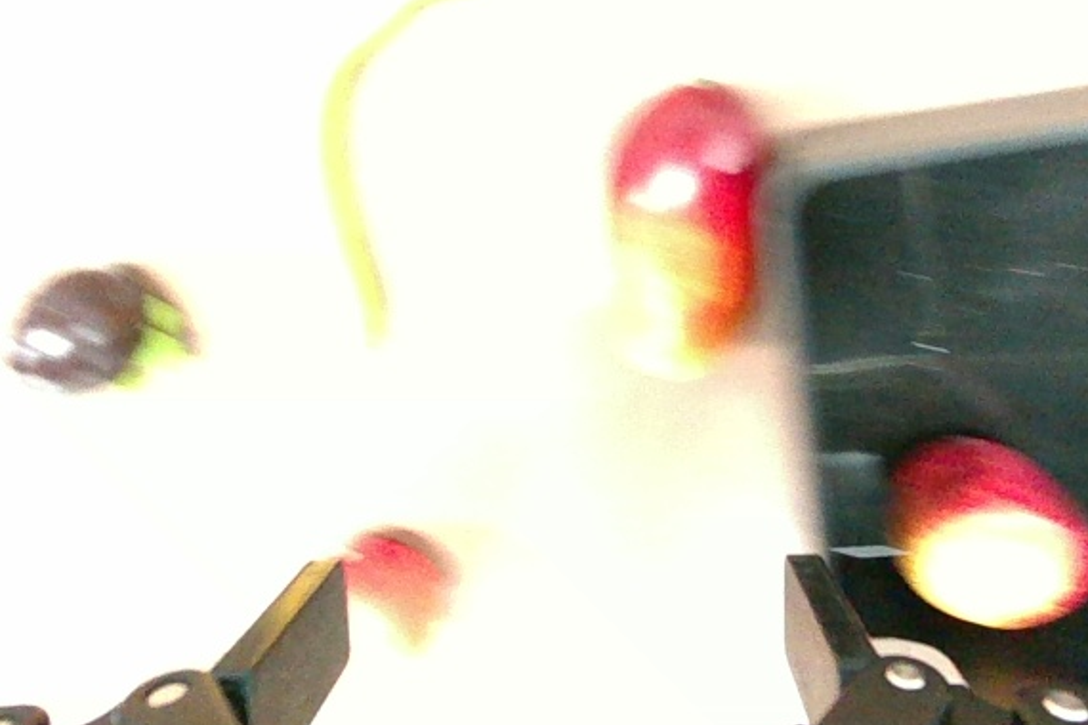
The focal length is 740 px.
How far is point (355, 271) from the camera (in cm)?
35.0
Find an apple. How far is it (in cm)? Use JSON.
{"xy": [690, 153], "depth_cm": 25.9}
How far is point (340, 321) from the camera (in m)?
0.363
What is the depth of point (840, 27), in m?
0.284
